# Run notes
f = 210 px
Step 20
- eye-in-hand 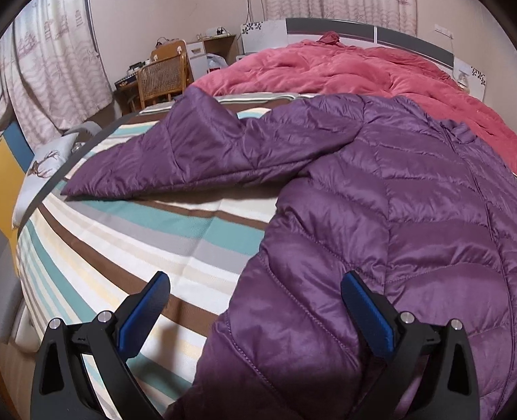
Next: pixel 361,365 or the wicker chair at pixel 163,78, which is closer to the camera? pixel 361,365
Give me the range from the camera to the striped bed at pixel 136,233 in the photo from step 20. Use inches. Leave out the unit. 6.8
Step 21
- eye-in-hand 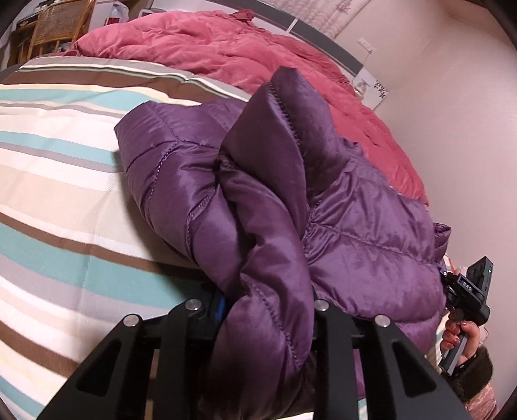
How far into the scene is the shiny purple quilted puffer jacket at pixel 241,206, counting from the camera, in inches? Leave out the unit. 3.8
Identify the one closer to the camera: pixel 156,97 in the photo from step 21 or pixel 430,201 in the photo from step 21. pixel 156,97 in the photo from step 21
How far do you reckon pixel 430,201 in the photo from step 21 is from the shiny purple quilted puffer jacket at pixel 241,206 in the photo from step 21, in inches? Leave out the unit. 73.6
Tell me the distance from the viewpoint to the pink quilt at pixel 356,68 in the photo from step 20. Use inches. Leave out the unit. 20.5
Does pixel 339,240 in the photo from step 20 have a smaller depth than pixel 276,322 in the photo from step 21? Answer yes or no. No.
